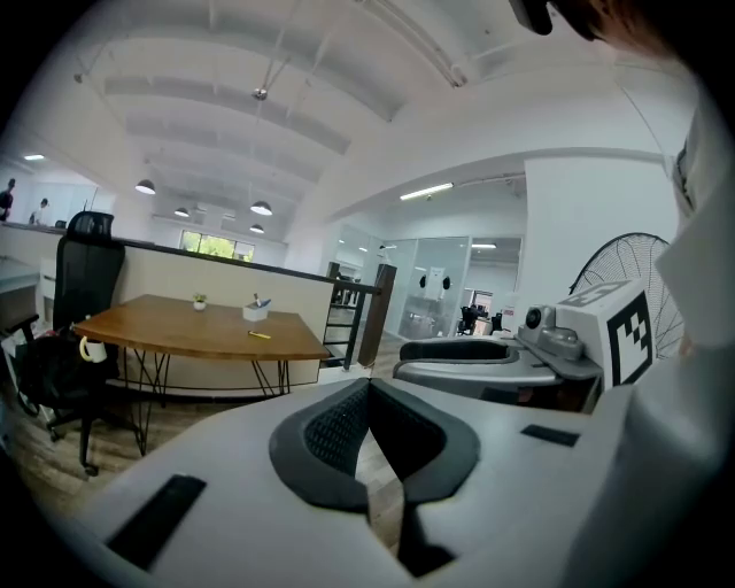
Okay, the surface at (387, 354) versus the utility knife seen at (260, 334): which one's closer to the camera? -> The utility knife seen at (260, 334) is closest.
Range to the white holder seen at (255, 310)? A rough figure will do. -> 0.8m, roughly.
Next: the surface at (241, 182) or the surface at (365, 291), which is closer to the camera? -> Pretty sure it's the surface at (365, 291).
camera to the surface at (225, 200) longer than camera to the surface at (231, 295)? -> yes
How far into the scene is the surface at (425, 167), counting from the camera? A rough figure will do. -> It's 1.5m away.
